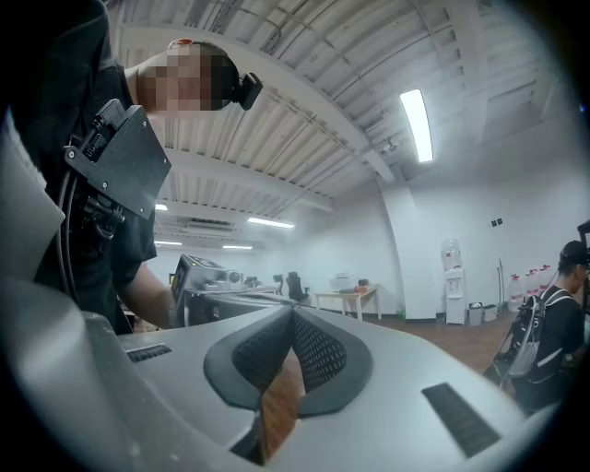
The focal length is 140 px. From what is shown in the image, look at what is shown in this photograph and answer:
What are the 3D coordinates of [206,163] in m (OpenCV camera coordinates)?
(-1.741, -1.487, 2.337)

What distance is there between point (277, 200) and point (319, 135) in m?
2.292

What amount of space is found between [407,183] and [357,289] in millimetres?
2836

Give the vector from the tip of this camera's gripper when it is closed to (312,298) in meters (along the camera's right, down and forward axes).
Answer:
(0.623, 2.017, 4.430)

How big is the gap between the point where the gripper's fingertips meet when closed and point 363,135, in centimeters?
270.9

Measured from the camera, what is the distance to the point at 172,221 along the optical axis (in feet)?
13.701

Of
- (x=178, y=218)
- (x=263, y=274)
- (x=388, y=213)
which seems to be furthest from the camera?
(x=263, y=274)

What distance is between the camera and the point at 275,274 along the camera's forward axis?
5.962 metres

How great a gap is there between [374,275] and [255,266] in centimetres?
480.3

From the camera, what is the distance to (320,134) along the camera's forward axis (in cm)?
224.8

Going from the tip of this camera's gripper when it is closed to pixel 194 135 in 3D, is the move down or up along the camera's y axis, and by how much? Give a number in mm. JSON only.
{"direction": "up", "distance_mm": 1911}

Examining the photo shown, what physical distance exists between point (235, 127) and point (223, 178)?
1011 millimetres

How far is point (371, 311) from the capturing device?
3163 millimetres

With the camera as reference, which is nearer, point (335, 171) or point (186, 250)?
point (335, 171)

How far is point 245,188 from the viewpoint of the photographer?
3496mm

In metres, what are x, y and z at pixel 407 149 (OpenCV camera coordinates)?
(2.605, -2.017, 2.351)

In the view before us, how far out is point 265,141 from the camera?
91.53 inches

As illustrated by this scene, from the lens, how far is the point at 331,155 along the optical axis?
2751 millimetres

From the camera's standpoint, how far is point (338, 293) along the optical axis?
276.2 centimetres

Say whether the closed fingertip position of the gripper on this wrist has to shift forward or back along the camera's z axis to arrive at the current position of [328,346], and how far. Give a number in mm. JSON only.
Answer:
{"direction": "back", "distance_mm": 39}

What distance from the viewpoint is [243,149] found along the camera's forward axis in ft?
7.962

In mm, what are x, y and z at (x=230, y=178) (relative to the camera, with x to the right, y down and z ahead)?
(-1296, -1223, 2599)

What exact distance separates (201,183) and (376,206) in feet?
15.142

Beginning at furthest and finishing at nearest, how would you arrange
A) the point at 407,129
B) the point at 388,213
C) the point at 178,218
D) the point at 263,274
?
the point at 263,274 > the point at 178,218 > the point at 388,213 > the point at 407,129

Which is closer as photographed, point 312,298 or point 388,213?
point 388,213

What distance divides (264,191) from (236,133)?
1.389m

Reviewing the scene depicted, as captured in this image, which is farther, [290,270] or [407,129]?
[290,270]
